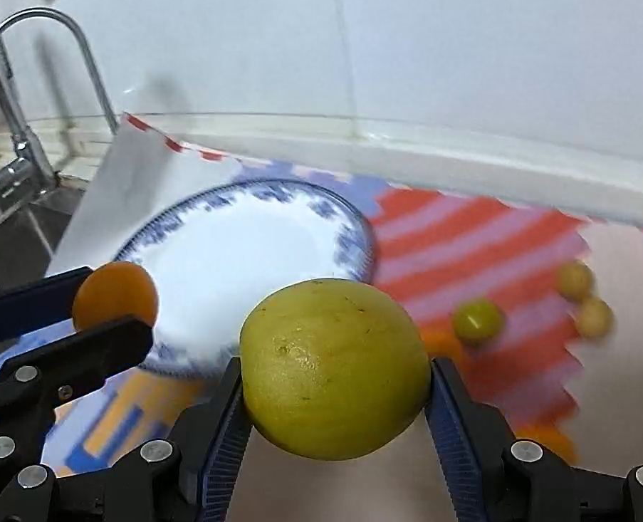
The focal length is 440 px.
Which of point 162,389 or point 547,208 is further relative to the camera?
point 547,208

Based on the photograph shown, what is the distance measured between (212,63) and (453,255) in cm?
30.2

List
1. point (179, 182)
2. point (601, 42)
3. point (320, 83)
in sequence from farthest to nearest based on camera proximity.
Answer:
point (179, 182) → point (320, 83) → point (601, 42)

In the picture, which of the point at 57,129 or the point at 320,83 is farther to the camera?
the point at 57,129

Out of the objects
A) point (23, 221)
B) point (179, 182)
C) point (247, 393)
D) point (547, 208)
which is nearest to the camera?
point (247, 393)

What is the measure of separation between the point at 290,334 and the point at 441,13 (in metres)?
0.28

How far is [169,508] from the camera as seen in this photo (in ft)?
0.22

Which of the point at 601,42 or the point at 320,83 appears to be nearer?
the point at 601,42

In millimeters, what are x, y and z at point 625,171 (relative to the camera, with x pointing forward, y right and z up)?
(278, 237, 68)

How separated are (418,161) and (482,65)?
0.326ft

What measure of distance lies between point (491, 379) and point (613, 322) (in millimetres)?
97

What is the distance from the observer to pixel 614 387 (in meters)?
0.21

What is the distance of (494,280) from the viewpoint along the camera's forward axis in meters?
0.29

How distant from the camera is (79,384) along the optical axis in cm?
12.5

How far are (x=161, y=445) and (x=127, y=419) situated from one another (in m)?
0.20

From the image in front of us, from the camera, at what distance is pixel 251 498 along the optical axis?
20.3cm

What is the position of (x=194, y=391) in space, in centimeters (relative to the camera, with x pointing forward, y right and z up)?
(25.8, -7.9, -8.1)

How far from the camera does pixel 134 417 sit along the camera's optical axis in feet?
0.82

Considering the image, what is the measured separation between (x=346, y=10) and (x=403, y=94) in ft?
0.28

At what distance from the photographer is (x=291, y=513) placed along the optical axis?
19.5cm

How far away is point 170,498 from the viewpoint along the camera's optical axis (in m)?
0.07

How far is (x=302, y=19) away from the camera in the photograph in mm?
332

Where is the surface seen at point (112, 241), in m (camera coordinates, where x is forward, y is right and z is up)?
(0.417, -0.215, 0.019)
